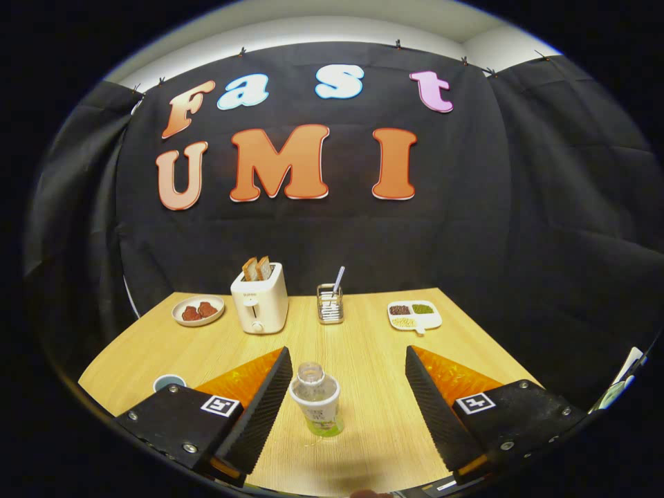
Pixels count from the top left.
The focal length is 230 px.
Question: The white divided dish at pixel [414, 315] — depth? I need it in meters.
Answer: 0.577 meters.

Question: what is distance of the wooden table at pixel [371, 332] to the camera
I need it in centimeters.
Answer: 53.4 centimeters.

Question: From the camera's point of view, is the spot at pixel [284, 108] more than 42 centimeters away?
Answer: Yes.

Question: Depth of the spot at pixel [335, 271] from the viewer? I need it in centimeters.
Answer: 78.4 centimeters.

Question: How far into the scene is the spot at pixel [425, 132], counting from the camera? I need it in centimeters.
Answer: 65.4 centimeters.

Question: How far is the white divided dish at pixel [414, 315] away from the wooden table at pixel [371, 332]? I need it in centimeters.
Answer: 14.0 centimeters.

